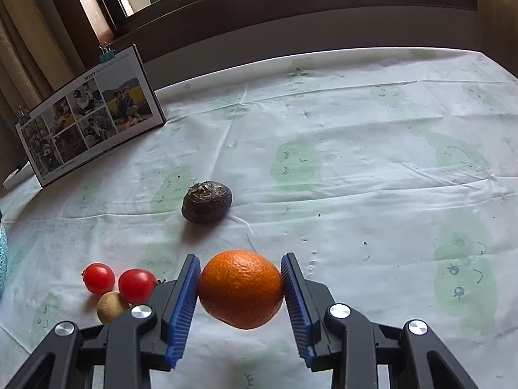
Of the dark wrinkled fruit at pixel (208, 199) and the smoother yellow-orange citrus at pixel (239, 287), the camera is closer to the smoother yellow-orange citrus.
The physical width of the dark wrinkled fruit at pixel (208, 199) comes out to 3.7 centimetres.
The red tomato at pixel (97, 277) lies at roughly 18.2 centimetres from the camera.
